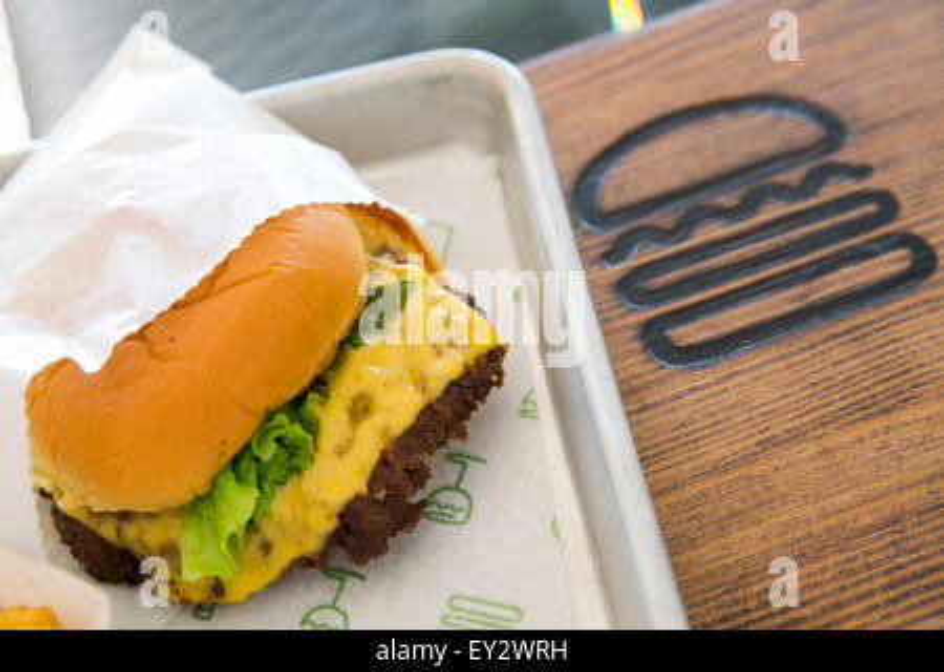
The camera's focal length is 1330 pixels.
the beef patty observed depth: 0.313 m.
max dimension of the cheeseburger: 0.108 m.
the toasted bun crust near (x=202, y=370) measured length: 0.088 m.
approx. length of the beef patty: 0.110 m.
